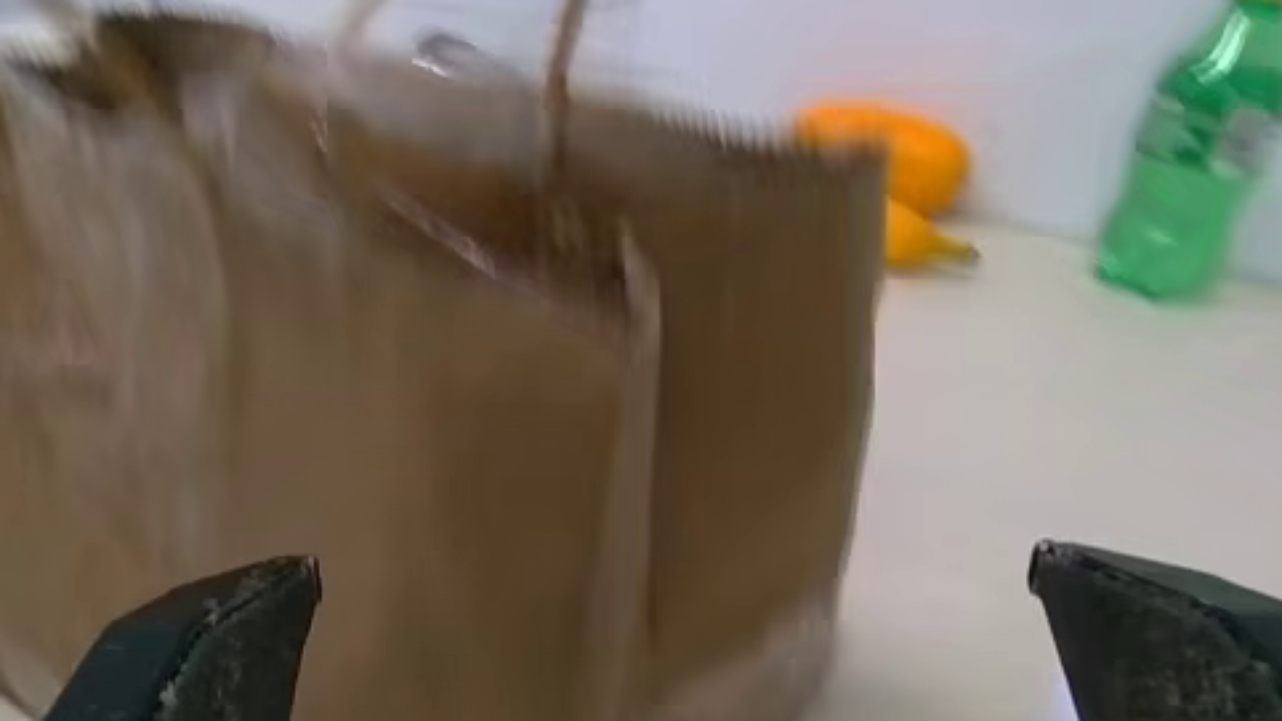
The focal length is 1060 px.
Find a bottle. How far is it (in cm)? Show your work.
Pixel: (1224, 99)
Endpoints: (1153, 98), (1272, 151)
Span in the image = sqrt((1272 - 1153)^2 + (151 - 98)^2) = 130 px
Actual span ≈ 6.9 cm
Distance = focal length * actual span / span in the image = 1060 * 6.9 / 130 = 56.3 cm
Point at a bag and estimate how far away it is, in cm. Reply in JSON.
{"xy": [190, 299], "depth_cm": 15.3}
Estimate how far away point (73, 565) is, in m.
0.19
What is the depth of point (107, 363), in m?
0.17
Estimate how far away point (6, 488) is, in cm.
19.2
